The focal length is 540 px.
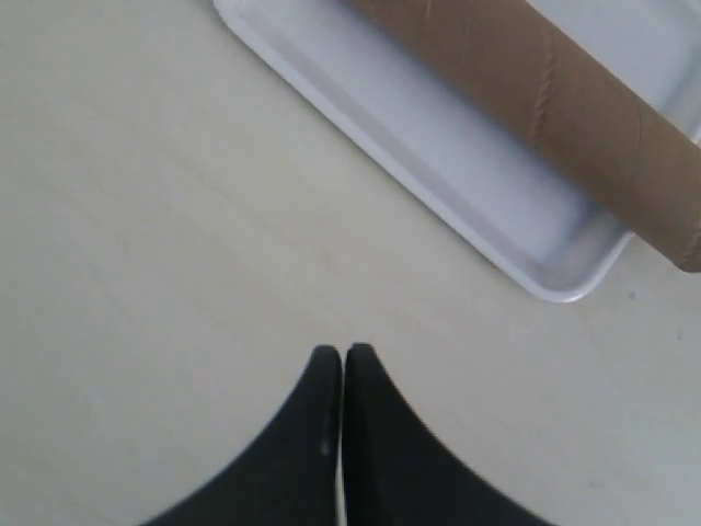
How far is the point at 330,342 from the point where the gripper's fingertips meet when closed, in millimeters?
167

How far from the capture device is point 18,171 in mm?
262

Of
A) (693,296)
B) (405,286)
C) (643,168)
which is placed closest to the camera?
(643,168)

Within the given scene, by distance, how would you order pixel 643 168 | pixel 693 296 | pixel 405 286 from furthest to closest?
1. pixel 693 296
2. pixel 405 286
3. pixel 643 168

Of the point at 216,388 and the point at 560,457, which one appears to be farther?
the point at 560,457

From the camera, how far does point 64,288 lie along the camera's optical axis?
26.4cm

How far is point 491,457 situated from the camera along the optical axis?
29.9 centimetres

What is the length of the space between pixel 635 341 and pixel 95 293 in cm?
29.8

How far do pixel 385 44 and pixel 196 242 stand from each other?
0.146m

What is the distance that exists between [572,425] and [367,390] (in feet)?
0.848

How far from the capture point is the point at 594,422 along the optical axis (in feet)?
1.019

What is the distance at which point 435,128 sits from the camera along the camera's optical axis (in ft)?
0.978

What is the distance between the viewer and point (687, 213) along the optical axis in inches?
10.26

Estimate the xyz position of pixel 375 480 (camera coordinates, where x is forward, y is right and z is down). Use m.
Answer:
(0.069, 0.003, 0.031)

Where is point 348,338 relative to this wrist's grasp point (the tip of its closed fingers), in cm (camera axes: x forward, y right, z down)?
(16.7, 0.0, 2.0)

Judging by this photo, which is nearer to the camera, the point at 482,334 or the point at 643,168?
the point at 643,168

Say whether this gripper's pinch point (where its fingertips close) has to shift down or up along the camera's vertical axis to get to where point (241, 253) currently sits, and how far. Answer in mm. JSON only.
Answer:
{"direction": "up", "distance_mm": 25}

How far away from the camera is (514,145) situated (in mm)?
306

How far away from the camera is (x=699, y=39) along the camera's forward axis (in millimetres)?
327

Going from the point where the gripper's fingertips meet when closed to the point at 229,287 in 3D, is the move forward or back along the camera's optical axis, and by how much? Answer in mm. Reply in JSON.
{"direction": "forward", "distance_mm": 157}

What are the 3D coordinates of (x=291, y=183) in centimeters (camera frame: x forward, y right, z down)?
(28.5, -3.0, -3.0)

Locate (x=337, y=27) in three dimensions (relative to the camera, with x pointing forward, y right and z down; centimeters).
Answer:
(29.1, -0.6, -11.4)

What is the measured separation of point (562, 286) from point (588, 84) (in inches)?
4.38

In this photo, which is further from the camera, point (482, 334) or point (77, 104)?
point (482, 334)

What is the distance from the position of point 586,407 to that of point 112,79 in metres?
0.310

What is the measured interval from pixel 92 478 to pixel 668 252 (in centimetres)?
30.8

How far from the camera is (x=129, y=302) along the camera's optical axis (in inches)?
10.58
